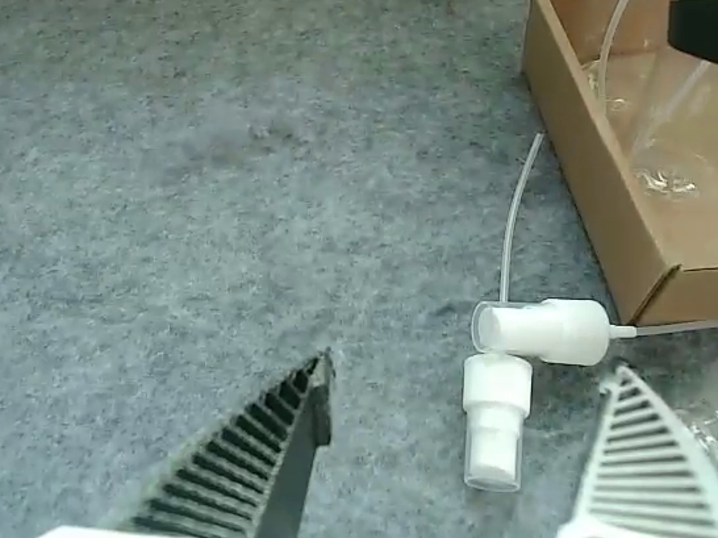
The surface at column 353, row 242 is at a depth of 25cm.
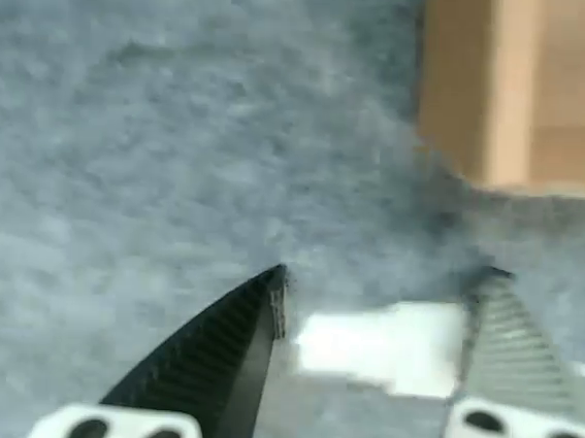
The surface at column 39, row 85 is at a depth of 10cm.
